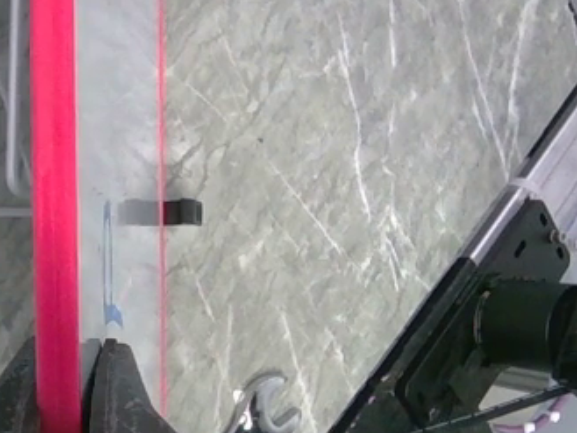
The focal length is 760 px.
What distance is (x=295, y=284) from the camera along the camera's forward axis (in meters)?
0.48

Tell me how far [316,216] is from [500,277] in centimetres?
17.2

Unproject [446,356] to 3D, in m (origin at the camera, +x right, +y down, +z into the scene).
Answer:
(0.106, 0.099, 0.560)

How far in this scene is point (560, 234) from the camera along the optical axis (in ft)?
2.13

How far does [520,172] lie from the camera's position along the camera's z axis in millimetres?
638

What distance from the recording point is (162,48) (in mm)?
413

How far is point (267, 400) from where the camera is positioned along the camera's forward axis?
46.6 cm

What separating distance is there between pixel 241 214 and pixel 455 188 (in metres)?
0.19

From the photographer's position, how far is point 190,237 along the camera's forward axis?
16.95 inches

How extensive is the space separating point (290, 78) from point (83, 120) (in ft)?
1.25

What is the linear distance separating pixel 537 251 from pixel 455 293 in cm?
9.4

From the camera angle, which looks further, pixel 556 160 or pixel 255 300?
pixel 556 160

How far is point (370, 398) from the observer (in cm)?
52.3

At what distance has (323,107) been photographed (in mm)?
498

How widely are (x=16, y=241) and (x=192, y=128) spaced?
0.12m

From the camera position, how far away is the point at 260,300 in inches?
18.30

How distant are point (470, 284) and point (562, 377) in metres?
0.09

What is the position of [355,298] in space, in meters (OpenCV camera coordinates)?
(0.041, 0.055, 0.517)

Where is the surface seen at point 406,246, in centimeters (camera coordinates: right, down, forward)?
(7.7, 2.1, 55.0)
